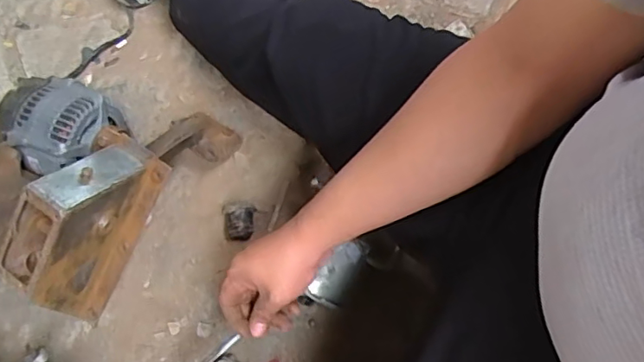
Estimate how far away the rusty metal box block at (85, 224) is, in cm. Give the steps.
Endpoints: (124, 133), (37, 305)
Physical span ≈ 22.2 cm
Apparent span = √((124 − 37)² + (305 − 133)²) = 193 px
Focal length ≈ 550 px
Depth = focal length × physical span ÷ apparent span = 550 × 22.2 ÷ 193 = 63.3 cm
